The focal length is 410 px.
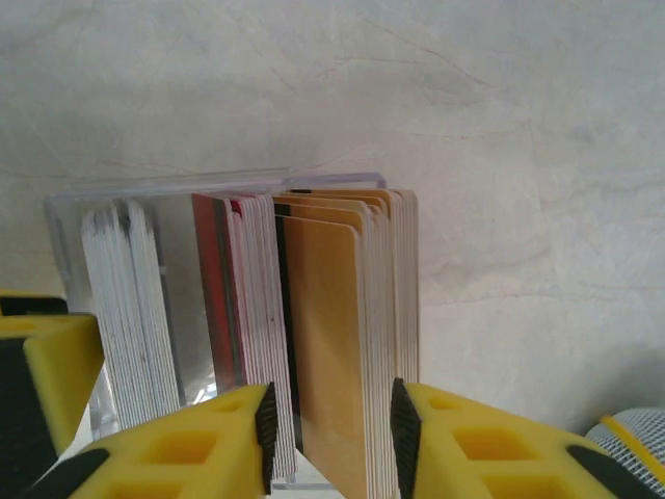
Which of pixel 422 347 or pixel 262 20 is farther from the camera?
pixel 422 347

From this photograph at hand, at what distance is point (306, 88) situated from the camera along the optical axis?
16.5cm

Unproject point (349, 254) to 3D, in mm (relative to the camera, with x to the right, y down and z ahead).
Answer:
(5, 1, 99)

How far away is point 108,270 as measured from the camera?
0.115 m

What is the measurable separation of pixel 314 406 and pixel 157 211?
102mm

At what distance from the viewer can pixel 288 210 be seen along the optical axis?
118 mm

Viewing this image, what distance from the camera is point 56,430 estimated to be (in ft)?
0.355

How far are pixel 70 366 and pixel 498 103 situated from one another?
7.30 inches

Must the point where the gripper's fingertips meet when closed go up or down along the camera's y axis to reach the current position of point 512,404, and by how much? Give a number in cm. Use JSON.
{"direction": "down", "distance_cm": 4.3}

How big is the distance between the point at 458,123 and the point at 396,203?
9.5 centimetres

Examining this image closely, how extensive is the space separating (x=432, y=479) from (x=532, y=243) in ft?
0.497

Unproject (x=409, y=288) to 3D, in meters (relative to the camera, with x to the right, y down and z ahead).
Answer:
(0.021, 0.010, 0.107)

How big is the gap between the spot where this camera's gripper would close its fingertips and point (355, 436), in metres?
0.026

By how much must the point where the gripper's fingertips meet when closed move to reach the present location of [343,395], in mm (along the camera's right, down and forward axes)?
(3, 5, 20)

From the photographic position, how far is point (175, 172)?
0.166 metres

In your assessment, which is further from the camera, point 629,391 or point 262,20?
point 629,391

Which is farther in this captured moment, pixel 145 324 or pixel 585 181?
pixel 585 181

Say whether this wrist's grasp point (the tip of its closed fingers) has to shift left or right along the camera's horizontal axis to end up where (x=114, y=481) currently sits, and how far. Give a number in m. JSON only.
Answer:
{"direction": "left", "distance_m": 0.032}

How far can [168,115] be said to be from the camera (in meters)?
0.162

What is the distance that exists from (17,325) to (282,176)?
10.3cm

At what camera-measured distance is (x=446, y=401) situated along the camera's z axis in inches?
3.11

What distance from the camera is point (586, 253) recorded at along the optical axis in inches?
7.63

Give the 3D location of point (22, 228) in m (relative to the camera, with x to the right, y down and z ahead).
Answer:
(-0.124, -0.009, 0.164)

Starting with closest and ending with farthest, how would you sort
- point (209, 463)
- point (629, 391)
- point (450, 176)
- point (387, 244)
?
point (209, 463)
point (387, 244)
point (450, 176)
point (629, 391)

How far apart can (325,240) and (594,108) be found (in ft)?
0.503

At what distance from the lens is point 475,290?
0.191 m

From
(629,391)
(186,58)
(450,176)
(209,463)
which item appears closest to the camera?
(209,463)
